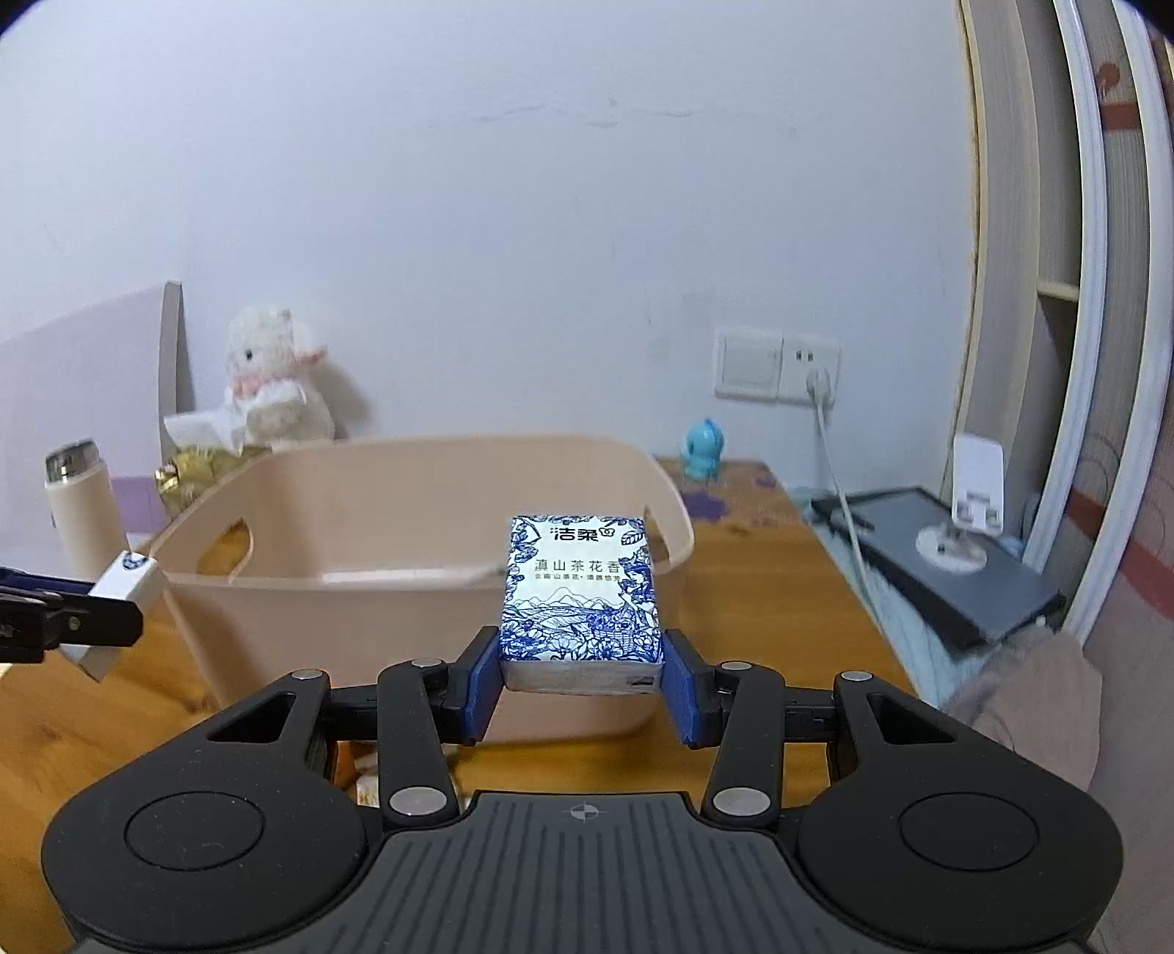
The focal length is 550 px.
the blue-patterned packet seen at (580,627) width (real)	4 cm
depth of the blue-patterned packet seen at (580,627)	14 cm
